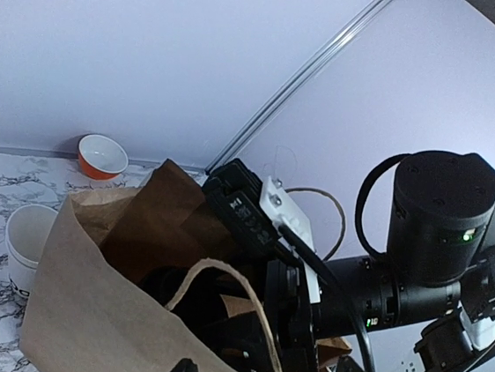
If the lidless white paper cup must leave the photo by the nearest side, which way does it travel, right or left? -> Left.
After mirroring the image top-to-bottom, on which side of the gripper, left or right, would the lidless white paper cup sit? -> Left.
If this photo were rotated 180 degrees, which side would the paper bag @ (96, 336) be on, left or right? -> Right.
